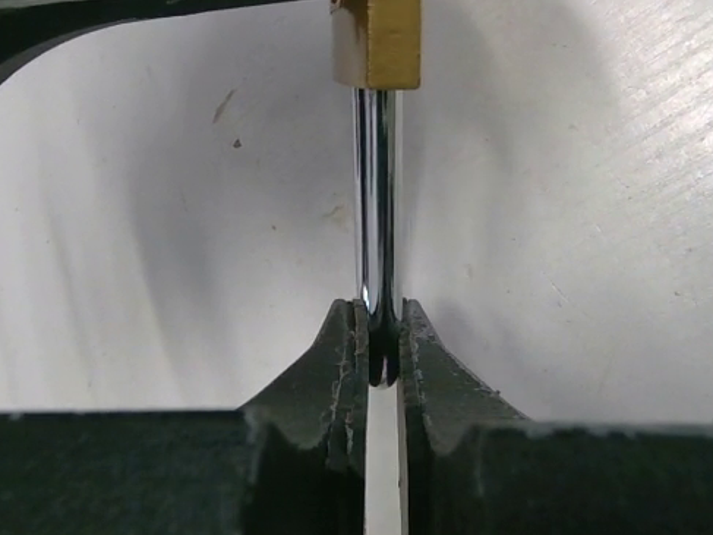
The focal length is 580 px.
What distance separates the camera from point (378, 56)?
0.094 meters

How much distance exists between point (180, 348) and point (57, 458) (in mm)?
207

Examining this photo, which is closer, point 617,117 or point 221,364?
point 617,117

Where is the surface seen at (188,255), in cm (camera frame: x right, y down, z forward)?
(-6.5, -0.5, 22.7)

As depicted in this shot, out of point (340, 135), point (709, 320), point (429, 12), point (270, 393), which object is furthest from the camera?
point (340, 135)

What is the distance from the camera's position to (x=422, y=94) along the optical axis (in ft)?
0.522

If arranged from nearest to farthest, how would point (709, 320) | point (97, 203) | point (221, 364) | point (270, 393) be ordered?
point (270, 393) → point (709, 320) → point (221, 364) → point (97, 203)

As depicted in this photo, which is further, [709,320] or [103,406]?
[103,406]

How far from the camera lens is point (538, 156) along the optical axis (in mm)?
139

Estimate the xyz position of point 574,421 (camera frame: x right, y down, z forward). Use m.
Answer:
(0.053, 0.037, 0.137)

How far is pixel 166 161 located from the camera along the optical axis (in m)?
0.233

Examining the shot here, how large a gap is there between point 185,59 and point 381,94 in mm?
138

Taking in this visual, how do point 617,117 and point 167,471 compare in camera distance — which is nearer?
point 167,471

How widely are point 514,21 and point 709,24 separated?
0.147 feet

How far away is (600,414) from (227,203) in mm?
143

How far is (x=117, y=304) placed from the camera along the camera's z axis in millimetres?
259

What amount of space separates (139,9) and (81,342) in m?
0.200

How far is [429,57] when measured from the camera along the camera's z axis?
0.514 ft

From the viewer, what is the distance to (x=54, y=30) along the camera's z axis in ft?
0.416

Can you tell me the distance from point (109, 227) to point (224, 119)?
3.48 inches

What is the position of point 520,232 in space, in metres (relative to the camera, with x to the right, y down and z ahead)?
(0.042, -0.009, 0.143)

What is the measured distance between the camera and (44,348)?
0.304 meters

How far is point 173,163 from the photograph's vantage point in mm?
231
